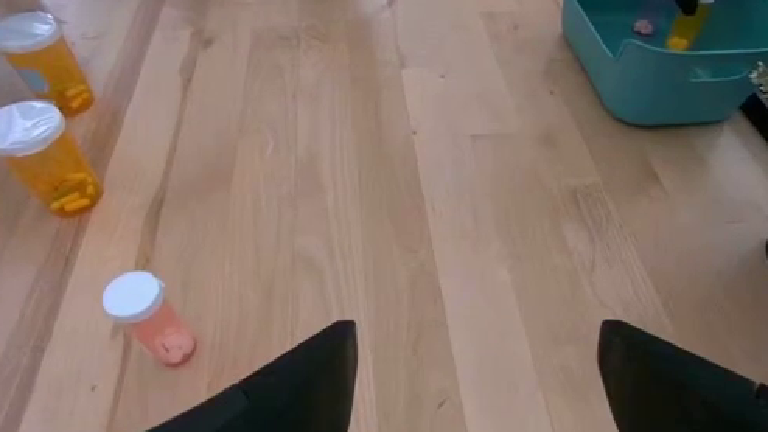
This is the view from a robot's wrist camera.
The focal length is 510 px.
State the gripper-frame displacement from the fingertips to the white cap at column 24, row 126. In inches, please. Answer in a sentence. The end effector reaches the white cap at column 24, row 126 with its fingertips after moving 10.2 in left, 0.8 in up and 8.5 in forward.
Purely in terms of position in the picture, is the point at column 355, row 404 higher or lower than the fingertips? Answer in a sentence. In the picture, the point at column 355, row 404 appears lower than the fingertips.
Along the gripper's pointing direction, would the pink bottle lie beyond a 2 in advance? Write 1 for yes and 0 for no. 1
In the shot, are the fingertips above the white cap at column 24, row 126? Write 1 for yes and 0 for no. 0.
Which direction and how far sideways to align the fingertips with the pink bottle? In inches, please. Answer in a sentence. The lateral move that lines the hand up with the pink bottle is 6.0 in left.
